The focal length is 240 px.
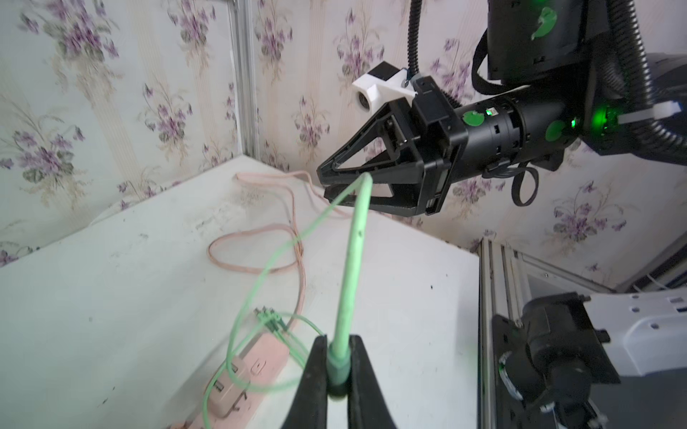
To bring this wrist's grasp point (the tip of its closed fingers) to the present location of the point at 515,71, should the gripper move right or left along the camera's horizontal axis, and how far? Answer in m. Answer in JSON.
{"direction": "right", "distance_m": 0.132}

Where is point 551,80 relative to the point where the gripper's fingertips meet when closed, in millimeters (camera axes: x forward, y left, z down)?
(85, -159, -142)

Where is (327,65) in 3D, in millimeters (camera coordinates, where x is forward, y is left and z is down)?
(590, 29, -336)

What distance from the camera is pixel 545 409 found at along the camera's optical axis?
310mm

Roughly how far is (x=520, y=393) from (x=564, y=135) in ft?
1.08

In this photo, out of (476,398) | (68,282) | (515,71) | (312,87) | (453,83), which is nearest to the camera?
(515,71)

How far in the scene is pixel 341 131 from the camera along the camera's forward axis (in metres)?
0.65

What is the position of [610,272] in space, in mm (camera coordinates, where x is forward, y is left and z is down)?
(526, -593, 126)

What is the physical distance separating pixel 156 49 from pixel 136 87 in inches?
3.40

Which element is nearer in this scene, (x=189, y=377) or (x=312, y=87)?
(x=189, y=377)

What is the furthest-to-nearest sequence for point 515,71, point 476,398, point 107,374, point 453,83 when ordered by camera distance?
point 453,83, point 476,398, point 107,374, point 515,71

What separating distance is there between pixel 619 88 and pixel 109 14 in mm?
684

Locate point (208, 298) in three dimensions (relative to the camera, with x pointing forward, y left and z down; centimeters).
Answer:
(38.1, 20.7, 12.9)

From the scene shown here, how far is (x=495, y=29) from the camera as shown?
18.0cm

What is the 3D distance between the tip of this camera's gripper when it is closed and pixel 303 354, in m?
0.29

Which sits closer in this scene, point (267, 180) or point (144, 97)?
point (144, 97)

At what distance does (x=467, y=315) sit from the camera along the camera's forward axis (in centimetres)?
43.1

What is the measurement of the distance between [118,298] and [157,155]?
32.7 cm

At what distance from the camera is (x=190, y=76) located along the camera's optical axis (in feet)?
1.88

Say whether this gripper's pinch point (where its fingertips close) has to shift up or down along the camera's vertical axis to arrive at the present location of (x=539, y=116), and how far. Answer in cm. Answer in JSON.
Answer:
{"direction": "up", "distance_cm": 11.5}

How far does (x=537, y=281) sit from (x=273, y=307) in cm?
55.2

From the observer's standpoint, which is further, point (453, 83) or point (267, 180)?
point (267, 180)

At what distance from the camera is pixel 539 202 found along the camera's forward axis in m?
0.53

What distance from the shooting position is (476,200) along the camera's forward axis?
58.2 centimetres

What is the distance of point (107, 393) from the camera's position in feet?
0.91

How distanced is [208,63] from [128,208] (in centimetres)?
37.6

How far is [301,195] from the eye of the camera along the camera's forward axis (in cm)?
63.1
